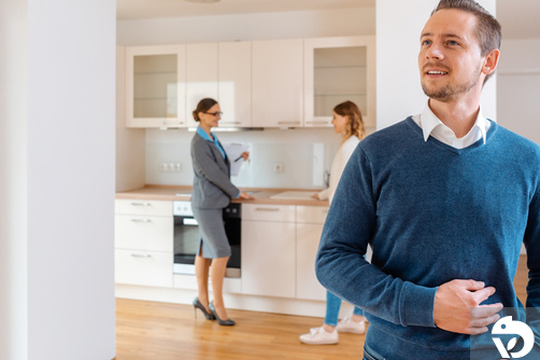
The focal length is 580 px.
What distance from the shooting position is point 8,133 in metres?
2.73

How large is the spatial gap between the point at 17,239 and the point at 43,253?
142 millimetres

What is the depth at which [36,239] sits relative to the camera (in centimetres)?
277

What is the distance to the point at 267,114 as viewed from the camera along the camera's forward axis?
183 inches

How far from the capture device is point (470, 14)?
45.9 inches

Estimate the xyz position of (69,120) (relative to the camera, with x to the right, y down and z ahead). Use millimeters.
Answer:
(-1005, -300, 2967)

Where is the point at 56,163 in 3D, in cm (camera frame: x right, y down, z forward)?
(-104, -8, 288)

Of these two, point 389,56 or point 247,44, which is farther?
point 247,44

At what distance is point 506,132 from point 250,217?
3222 millimetres

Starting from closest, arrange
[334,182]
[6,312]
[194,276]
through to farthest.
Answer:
1. [6,312]
2. [334,182]
3. [194,276]

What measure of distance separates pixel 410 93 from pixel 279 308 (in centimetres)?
189

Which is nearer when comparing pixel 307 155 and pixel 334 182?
pixel 334 182

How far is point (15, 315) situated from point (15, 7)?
4.64 ft

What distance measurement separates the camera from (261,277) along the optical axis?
4.38 m

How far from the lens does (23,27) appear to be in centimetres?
268

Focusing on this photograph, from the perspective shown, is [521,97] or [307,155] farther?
[521,97]

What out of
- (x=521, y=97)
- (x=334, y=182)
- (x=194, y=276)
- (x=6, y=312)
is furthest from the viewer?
(x=521, y=97)

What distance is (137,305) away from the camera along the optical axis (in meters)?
4.68

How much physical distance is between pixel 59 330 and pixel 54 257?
376mm

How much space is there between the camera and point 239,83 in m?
4.70

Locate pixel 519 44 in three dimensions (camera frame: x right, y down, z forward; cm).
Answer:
(265, -143, 603)

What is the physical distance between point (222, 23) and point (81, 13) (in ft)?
7.08

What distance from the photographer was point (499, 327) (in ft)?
3.78
